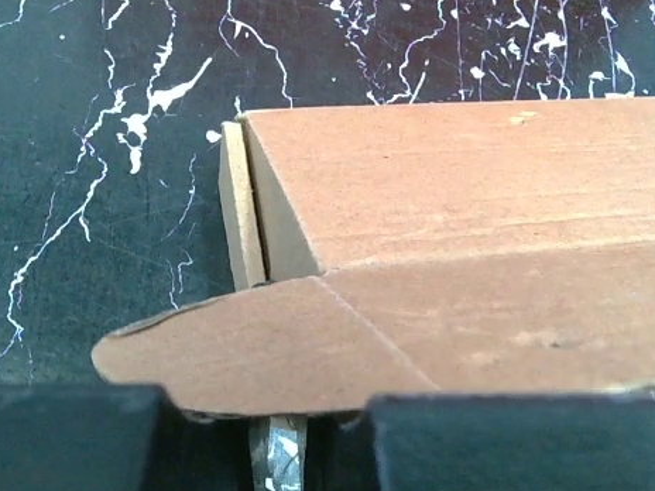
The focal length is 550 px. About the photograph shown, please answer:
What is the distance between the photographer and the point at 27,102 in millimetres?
205

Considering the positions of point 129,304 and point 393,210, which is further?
point 129,304

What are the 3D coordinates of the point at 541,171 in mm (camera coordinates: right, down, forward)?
(56, -20, 149)

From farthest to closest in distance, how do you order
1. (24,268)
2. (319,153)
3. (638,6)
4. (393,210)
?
(638,6)
(24,268)
(319,153)
(393,210)

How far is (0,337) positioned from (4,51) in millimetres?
116

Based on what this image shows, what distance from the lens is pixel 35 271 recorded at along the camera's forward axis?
0.19 meters

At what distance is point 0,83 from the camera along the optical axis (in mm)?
204

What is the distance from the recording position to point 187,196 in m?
0.21

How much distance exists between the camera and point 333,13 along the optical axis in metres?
0.26

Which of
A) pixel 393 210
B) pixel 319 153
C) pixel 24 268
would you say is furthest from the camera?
pixel 24 268

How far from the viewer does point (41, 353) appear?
178 millimetres

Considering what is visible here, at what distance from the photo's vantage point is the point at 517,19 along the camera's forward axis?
11.56 inches

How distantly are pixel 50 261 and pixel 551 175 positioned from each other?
164 millimetres

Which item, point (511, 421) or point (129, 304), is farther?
point (129, 304)

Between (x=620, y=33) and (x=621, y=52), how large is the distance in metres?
0.01

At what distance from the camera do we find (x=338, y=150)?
0.15 meters

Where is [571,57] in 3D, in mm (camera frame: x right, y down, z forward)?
(128, -99, 295)

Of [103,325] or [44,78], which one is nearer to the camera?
[103,325]

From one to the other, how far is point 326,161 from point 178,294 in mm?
84

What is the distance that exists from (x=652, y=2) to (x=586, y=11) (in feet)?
0.17

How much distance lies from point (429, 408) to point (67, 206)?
19.3cm

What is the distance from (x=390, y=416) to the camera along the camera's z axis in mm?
33

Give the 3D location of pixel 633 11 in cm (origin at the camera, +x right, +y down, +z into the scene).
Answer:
(17.4, -13.4, 32.1)
